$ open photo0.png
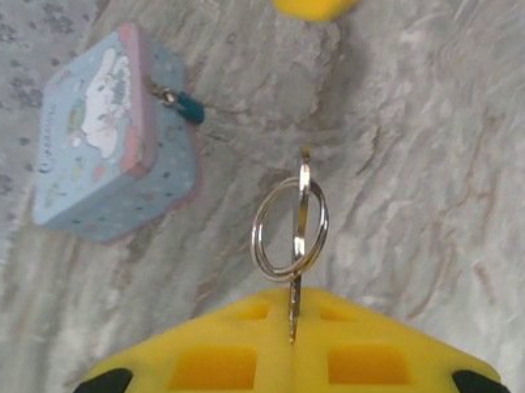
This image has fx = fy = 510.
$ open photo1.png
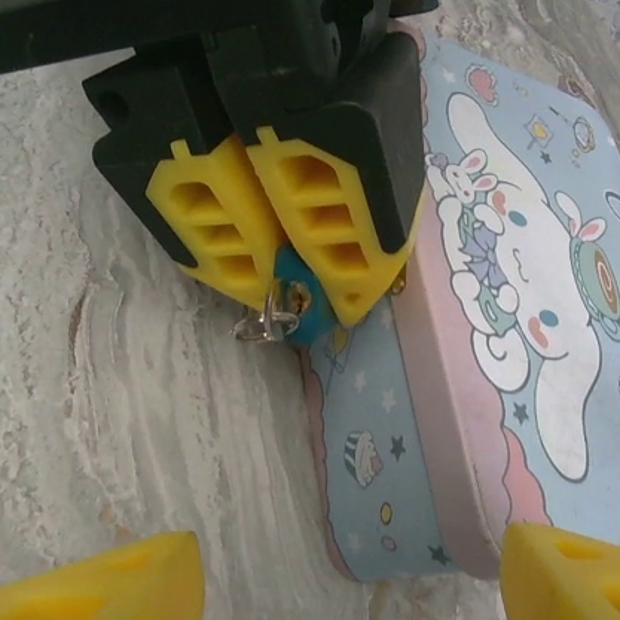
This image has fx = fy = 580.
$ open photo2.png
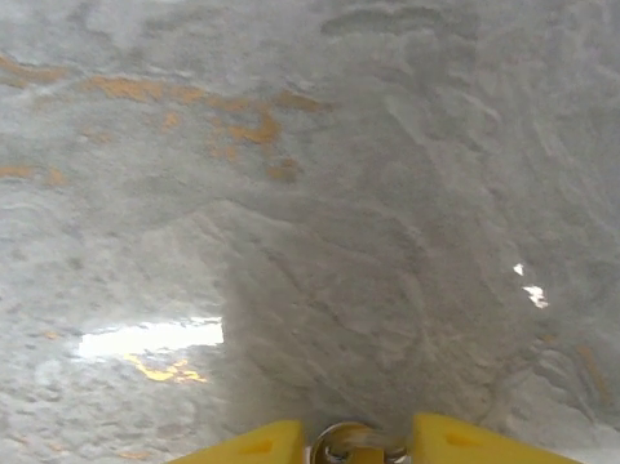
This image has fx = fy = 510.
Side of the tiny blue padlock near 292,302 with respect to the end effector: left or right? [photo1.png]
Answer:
Left
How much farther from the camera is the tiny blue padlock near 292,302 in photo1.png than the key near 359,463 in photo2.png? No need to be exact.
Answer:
0.05 m
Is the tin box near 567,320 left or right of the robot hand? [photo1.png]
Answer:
Right
